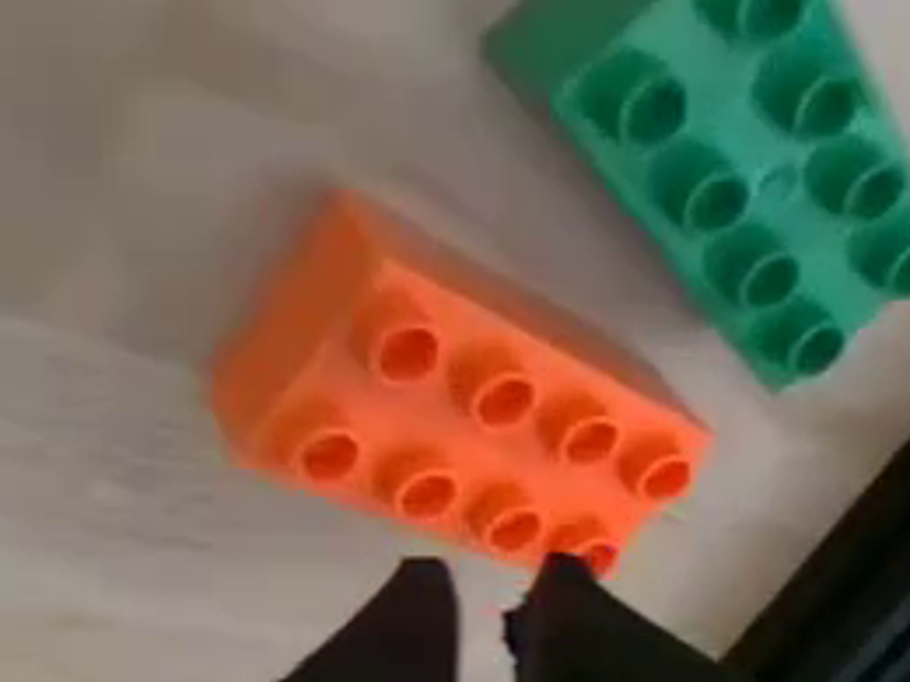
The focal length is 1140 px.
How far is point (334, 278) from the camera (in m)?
0.13
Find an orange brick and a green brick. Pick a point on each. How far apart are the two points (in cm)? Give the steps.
Orange brick: pixel (453, 407), depth ≈ 14.2 cm
Green brick: pixel (733, 113), depth ≈ 12.9 cm
Offset across the image ≈ 4.6 cm
Depth offset = 14.2 − 12.9 = 1.3 cm
Straight-line distance = √(offset across the image² + depth offset²) = √(4.6² + 1.3²) = 4.8 cm
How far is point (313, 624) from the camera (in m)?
0.19
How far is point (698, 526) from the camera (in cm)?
20.2
